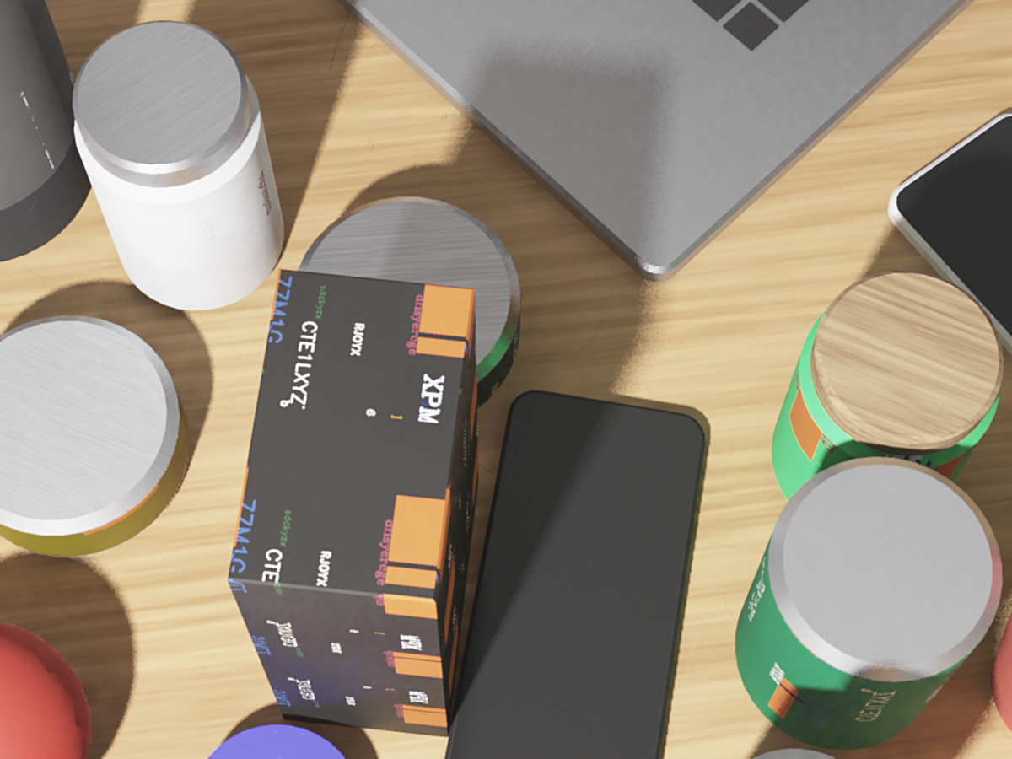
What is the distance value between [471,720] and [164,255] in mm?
200

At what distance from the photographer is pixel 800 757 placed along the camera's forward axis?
0.636 m

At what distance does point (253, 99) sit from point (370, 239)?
77 millimetres

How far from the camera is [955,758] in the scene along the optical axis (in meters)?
0.757

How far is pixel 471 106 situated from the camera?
2.760ft

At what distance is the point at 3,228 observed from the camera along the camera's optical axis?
805 mm

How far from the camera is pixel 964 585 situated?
667mm

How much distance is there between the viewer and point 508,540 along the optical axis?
778 mm

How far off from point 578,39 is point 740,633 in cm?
25.4

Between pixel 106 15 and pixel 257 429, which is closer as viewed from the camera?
pixel 257 429

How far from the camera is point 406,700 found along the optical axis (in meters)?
0.711

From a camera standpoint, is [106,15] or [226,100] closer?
[226,100]

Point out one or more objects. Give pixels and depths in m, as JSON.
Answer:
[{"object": "box", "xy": [361, 500], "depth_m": 0.606}]

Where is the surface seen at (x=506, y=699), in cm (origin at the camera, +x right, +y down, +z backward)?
(0.0, 11.4, -75.6)

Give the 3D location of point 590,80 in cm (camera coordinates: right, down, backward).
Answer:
(3.4, -11.9, -84.5)

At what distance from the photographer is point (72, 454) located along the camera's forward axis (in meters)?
0.761

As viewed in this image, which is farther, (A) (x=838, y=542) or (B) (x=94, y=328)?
(B) (x=94, y=328)

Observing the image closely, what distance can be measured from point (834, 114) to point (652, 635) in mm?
225
